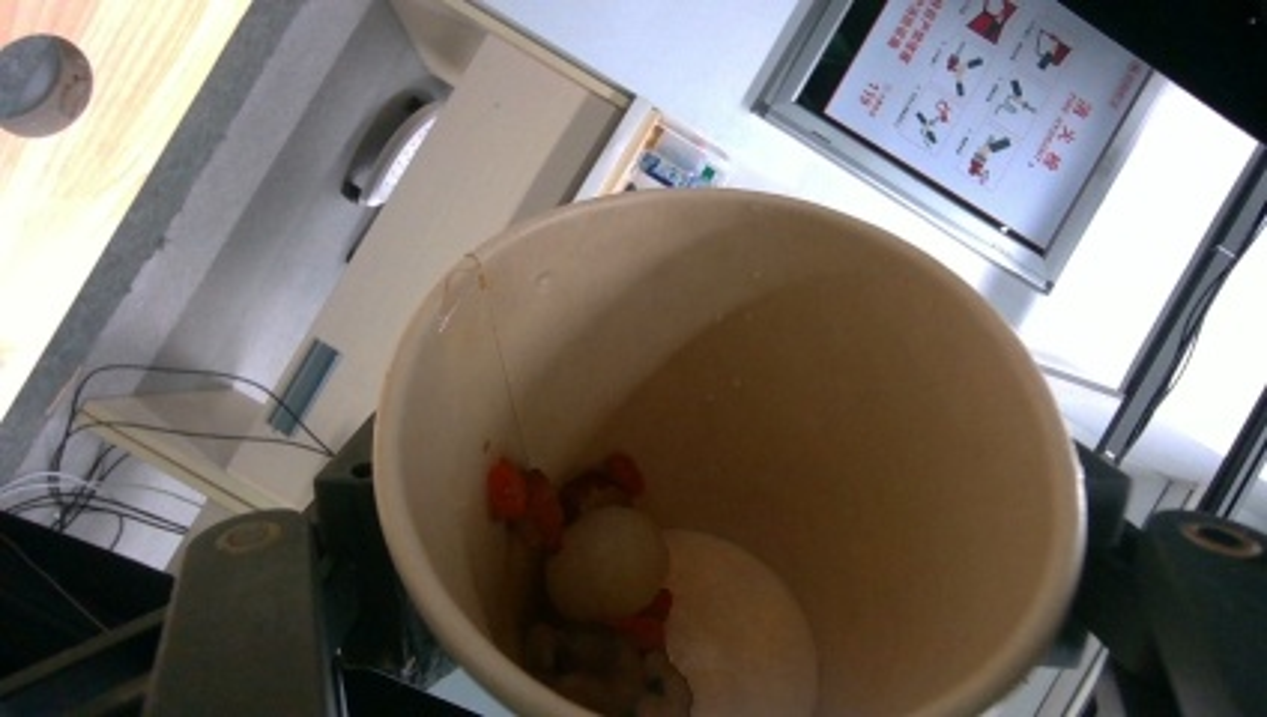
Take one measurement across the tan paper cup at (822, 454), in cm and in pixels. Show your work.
Real size ≈ 7.4 cm
Edge pixels: (375, 454), (1074, 454)
Apparent size = 1074 - 375 = 699 px
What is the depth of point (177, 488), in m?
1.550
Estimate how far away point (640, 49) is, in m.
1.407
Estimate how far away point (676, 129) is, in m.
1.437
